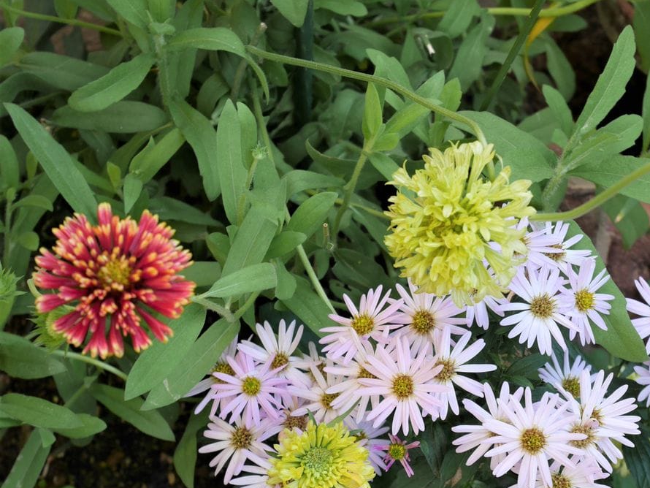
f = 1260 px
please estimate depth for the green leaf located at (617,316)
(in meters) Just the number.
0.495

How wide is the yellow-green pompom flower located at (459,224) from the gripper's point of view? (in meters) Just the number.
0.053

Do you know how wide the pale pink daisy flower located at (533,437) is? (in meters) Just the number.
0.035

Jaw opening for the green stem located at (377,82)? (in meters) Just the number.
0.003

